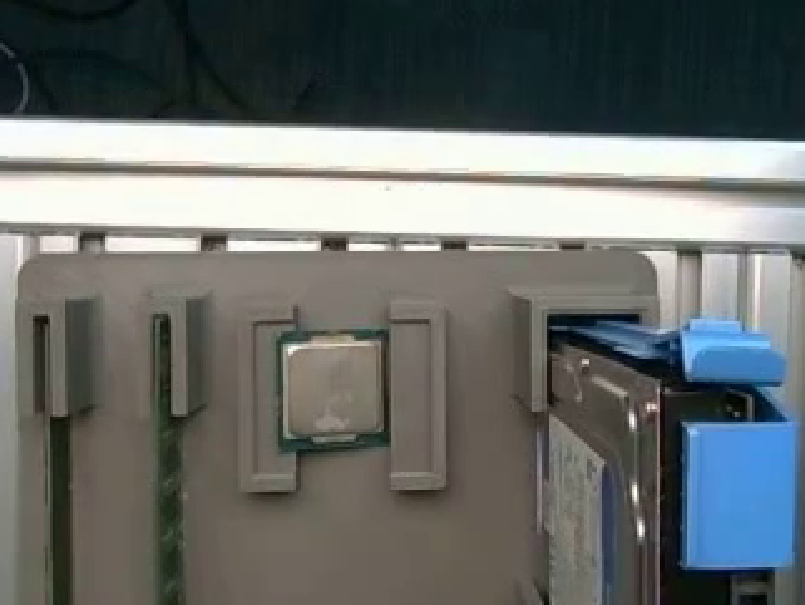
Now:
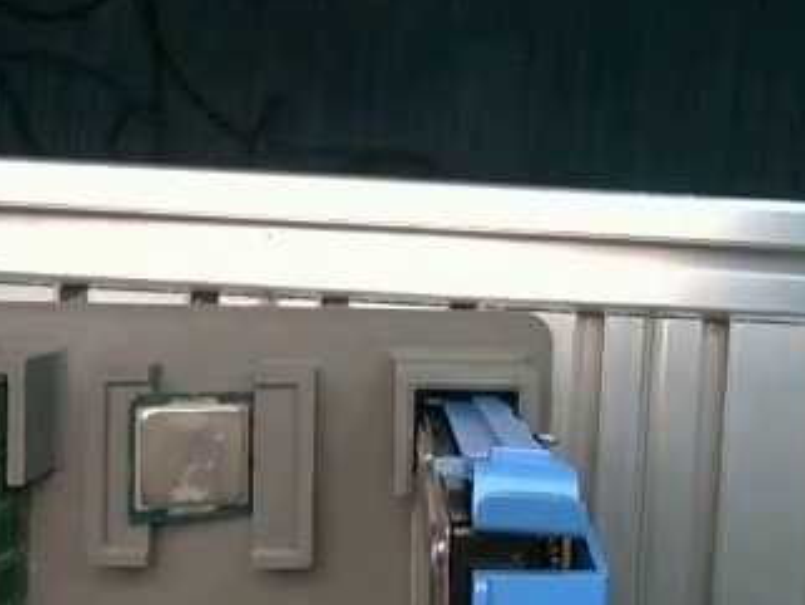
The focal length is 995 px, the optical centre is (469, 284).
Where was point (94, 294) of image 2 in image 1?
[232, 244]
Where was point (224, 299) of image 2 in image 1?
[352, 246]
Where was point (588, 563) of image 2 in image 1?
[776, 417]
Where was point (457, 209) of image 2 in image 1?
[564, 158]
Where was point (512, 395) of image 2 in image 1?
[635, 317]
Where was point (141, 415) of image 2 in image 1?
[288, 351]
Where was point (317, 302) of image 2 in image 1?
[438, 246]
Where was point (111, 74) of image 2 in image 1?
[146, 70]
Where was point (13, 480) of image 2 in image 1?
[178, 411]
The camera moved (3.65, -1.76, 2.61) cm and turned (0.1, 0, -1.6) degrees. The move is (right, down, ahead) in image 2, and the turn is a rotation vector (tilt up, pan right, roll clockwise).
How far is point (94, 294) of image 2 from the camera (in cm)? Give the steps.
Same point in image 1: (232, 244)
Lens distortion: small
Corrected for the turn = (232, 244) rotated by (-0.1, 0, 1.6) degrees = (233, 239)
Shift in x = 233 - 94 = 139 px
Pixels from centre = 233 - 469 = -236 px
Depth = (focal length · move right - pixels from centre · move ahead) / shift = (995 · 3.65 - (-236) · 2.61) / 139 = (3631.75 - (-615.96)) / 139 = 4247.71 / 139 = 30.6 cm
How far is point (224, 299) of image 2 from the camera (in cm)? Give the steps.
Same point in image 1: (352, 246)
Lens distortion: small
Corrected for the turn = (352, 246) rotated by (-0.1, 0, 1.6) degrees = (353, 244)
Shift in x = 353 - 224 = 129 px
Pixels from centre = 353 - 469 = -116 px
Depth = (focal length · move right - pixels from centre · move ahead) / shift = (995 · 3.65 - (-116) · 2.61) / 129 = (3631.75 - (-302.76)) / 129 = 3934.51 / 129 = 30.5 cm
